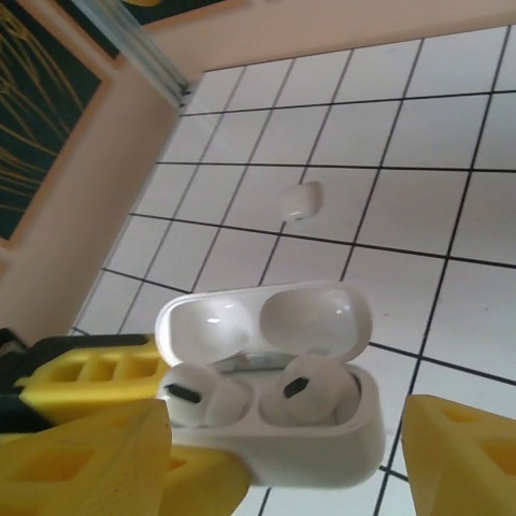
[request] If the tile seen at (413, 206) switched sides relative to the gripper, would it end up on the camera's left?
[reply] yes
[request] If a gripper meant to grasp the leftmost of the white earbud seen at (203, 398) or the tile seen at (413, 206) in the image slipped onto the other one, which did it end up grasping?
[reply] the tile
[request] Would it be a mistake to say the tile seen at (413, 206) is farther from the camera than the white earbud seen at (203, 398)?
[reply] no
